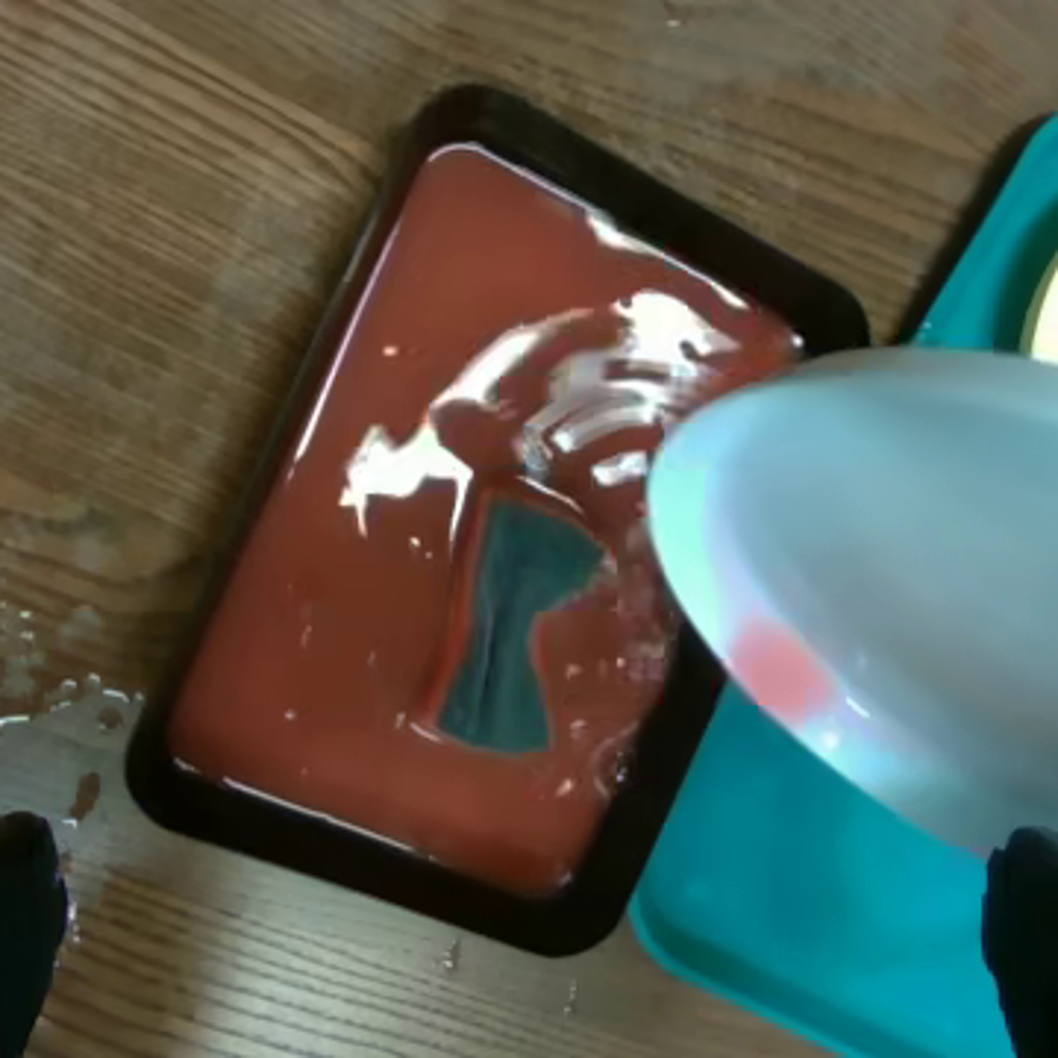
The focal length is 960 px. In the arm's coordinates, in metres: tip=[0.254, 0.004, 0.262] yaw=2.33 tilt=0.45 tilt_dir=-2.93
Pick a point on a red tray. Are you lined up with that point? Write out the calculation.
Red tray: pixel (345, 615)
Where the gripper would land: (351, 569)
Offset right in the image ≈ -0.002 m
Offset up in the image ≈ -0.017 m
Image right, in the arm's axes = (cos(yaw), sin(yaw)) = (cos(2.33), sin(2.33)) = (-0.688, 0.725)
Image up, in the arm's axes = (-sin(yaw), cos(yaw)) = (-0.725, -0.688)
Move = offset right × image right + offset up × image up = -0.002 × (-0.688, 0.725) + (-0.017) × (-0.725, -0.688) = (0.014, 0.010) m
Goal = tip + move = (0.254, 0.004) + (0.014, 0.010) = (0.268, 0.014) m
Length of the move = √(0.014² + 0.010²) = 0.017 m
Lined up (within 0.02 m)? 0.017 < 0.02, so yes
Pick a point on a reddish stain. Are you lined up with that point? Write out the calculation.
Reddish stain: pixel (777, 662)
Where the gripper would land: (351, 569)
Offset right in the image ≈ 0.106 m
Offset up in the image ≈ -0.013 m
Image right, in the arm's axes = (cos(yaw), sin(yaw)) = (cos(2.33), sin(2.33)) = (-0.688, 0.725)
Image up, in the arm's axes = (-sin(yaw), cos(yaw)) = (-0.725, -0.688)
Move = offset right × image right + offset up × image up = 0.106 × (-0.688, 0.725) + (-0.013) × (-0.725, -0.688) = (-0.064, 0.086) m
Goal = tip + move = (0.254, 0.004) + (-0.064, 0.086) = (0.190, 0.090) m
Length of the move = √((-0.064)² + 0.086²) = 0.107 m
Lined up (within 0.02 m)? 0.107 ≥ 0.02, so no
